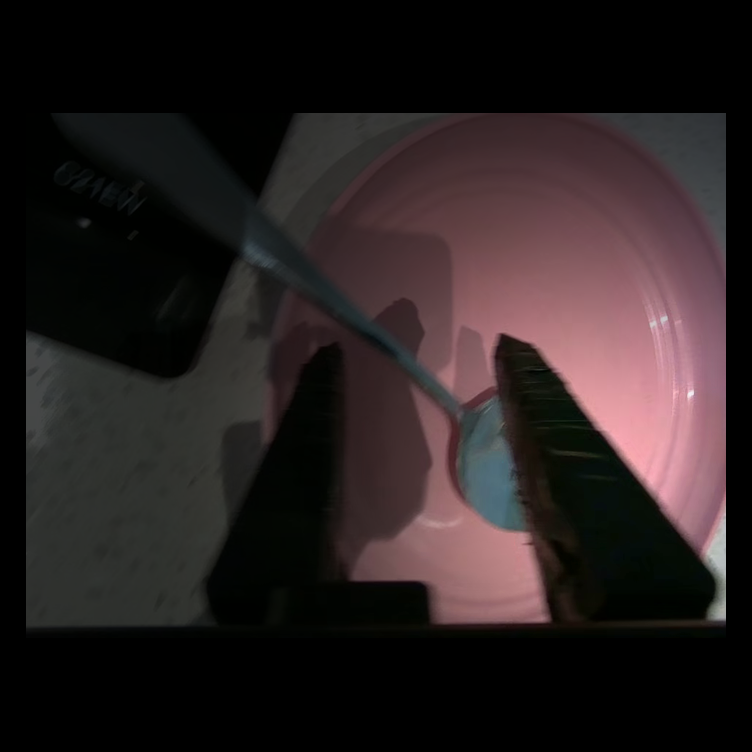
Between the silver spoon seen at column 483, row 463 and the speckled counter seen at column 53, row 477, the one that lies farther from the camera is the silver spoon.
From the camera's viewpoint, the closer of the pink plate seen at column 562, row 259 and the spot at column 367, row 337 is the spot at column 367, row 337.
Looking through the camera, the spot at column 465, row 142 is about 6.3in away.
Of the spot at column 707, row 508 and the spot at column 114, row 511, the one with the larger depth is the spot at column 707, row 508.
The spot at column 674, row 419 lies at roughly 8.5in from the camera.
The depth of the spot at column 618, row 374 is 8.1in.
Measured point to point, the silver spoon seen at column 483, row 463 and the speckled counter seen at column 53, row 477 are 5.3in apart.
